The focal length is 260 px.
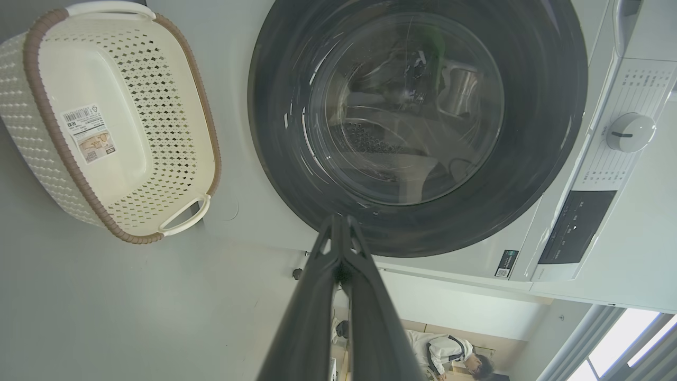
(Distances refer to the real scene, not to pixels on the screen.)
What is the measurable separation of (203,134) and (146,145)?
0.108 m

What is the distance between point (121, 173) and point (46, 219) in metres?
0.118

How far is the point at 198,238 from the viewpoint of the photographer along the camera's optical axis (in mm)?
634

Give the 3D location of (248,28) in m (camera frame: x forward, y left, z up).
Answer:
(0.389, 0.135, 0.240)

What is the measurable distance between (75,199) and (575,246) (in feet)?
2.425

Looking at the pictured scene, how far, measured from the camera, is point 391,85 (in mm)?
414

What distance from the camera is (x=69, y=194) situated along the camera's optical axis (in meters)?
0.277

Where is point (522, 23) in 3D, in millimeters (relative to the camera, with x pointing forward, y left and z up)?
(304, -229, 200)

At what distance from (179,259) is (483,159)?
64.8cm

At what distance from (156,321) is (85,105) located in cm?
43.4

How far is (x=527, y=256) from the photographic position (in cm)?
45.5

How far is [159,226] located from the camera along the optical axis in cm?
37.4

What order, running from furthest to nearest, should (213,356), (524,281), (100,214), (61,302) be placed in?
(213,356)
(524,281)
(61,302)
(100,214)

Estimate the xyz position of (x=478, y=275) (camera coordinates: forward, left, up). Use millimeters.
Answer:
(490, -273, -174)

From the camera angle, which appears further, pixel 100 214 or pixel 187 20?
pixel 187 20

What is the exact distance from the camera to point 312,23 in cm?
34.7

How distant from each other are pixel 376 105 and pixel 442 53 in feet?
0.398

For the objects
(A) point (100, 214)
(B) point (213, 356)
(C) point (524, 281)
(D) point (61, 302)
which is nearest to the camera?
(A) point (100, 214)

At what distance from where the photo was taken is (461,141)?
411 millimetres

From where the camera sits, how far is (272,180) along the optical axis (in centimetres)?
45.8

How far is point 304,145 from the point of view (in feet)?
1.445

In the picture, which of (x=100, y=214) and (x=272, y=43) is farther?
(x=272, y=43)
